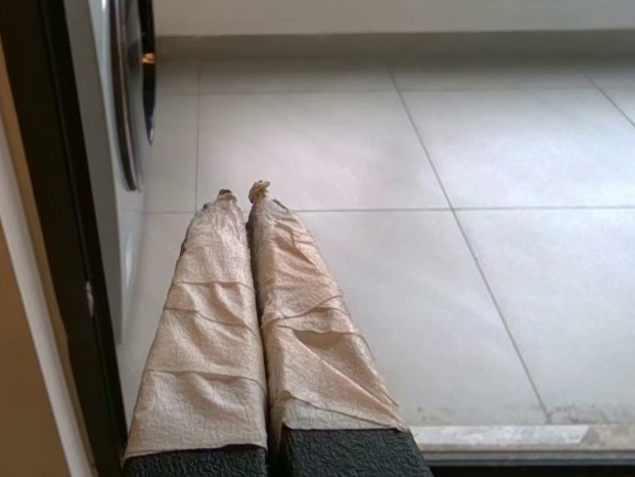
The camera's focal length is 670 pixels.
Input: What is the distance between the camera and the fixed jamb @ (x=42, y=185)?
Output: 0.70 m
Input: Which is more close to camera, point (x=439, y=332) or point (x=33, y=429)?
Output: point (x=33, y=429)
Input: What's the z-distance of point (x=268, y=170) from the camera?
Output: 2.01 m
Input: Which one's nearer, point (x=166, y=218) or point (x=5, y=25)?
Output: point (x=5, y=25)
